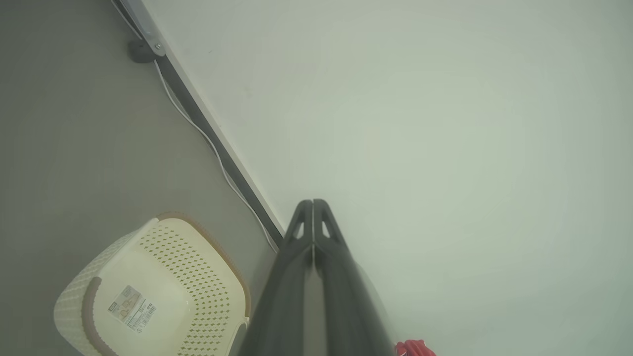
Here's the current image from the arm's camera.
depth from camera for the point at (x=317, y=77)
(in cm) ~61.8cm
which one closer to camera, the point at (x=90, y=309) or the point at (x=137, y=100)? The point at (x=90, y=309)
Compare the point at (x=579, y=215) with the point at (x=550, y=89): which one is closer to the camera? The point at (x=550, y=89)
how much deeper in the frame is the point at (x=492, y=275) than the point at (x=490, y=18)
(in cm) ~39.8cm
